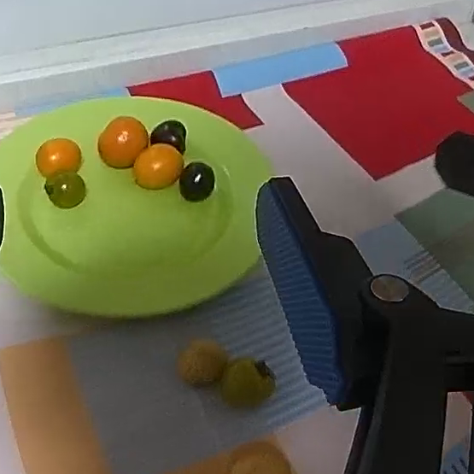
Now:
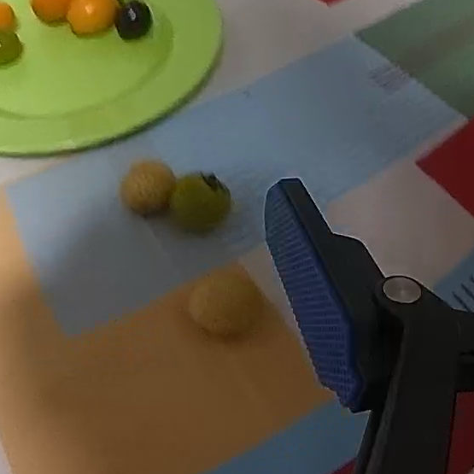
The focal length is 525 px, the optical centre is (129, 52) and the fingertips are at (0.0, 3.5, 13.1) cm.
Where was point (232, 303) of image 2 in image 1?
[265, 473]
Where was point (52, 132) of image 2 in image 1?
[112, 292]
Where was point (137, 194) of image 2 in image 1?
[191, 368]
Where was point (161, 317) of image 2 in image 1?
out of view
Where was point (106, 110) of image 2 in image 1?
[165, 276]
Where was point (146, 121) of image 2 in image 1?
[204, 298]
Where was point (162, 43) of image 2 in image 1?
[222, 211]
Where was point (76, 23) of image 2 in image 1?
[141, 176]
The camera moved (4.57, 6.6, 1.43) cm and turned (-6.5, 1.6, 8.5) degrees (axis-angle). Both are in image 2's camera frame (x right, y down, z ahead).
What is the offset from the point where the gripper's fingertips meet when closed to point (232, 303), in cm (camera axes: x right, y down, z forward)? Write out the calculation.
Same point in image 1: (265, 473)
Lens distortion: too large to triangulate
Estimated depth: about 18.6 cm
Right of the camera: about 4.0 cm
Down from the camera: about 9.8 cm
From the fingertips = (right, down, depth) - fingertips = (4.0, 9.8, 18.6) - (0.0, 3.5, 13.1) = (4.0, 6.3, 5.5) cm
Between the fingers? no
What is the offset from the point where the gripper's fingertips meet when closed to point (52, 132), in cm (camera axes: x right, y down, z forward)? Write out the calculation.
Same point in image 1: (112, 292)
Lens distortion: too large to triangulate
Estimated depth: about 28.7 cm
Right of the camera: about -4.3 cm
Down from the camera: about 4.5 cm
From the fingertips = (right, down, depth) - fingertips = (-4.3, 4.5, 28.7) - (0.0, 3.5, 13.1) = (-4.3, 1.0, 15.6) cm
Between the fingers? no
